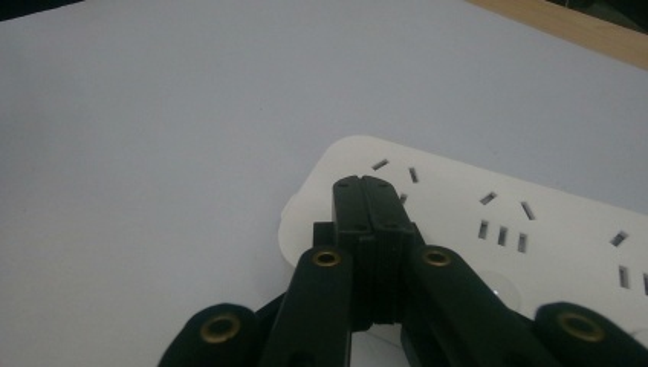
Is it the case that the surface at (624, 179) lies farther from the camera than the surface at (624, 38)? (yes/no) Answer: No.
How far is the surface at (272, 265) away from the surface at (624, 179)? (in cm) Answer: 17.8 cm.
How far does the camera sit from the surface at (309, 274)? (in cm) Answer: 6.6 cm.
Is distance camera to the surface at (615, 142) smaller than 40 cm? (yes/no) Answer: Yes.
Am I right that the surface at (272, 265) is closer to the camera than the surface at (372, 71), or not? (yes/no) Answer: Yes.
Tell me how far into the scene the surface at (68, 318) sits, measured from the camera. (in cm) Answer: 13.2 cm.
